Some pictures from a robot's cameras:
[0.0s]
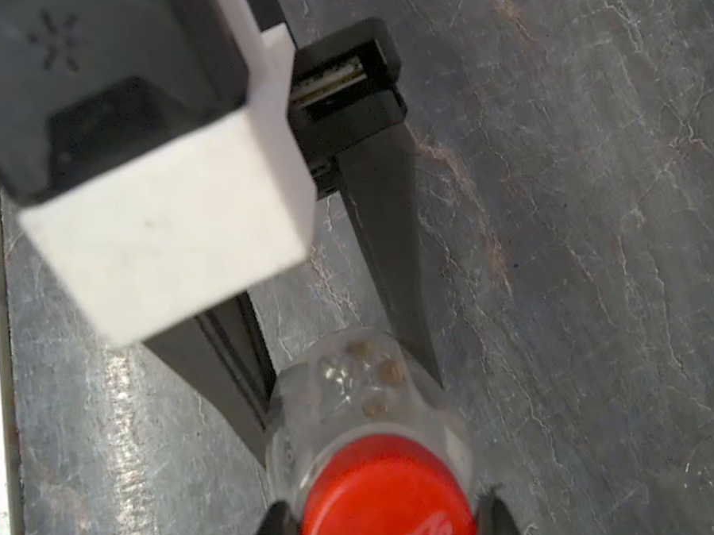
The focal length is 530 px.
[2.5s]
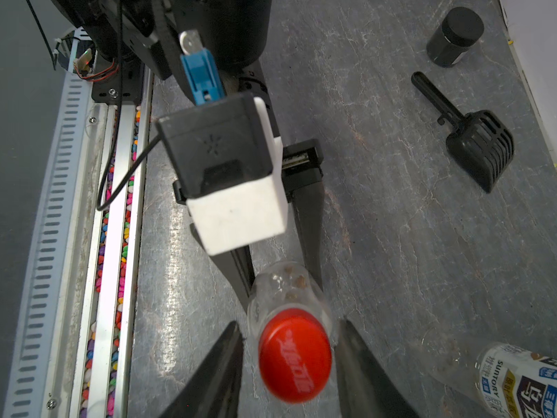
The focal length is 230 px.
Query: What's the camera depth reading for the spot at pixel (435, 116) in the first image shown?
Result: 0.349 metres
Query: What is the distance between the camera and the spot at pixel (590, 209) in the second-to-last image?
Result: 0.346 metres
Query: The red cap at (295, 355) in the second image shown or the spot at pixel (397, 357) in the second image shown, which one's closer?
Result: the red cap at (295, 355) in the second image shown
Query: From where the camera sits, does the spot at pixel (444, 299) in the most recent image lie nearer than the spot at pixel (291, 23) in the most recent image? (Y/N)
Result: Y
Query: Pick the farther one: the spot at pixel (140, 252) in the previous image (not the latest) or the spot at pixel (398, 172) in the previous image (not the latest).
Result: the spot at pixel (398, 172) in the previous image (not the latest)
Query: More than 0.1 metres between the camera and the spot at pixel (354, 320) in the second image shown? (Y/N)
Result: Y
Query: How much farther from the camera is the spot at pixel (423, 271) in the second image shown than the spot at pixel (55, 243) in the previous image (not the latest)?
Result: 0.280 metres
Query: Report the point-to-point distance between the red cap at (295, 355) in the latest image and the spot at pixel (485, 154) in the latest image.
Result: 0.444 metres
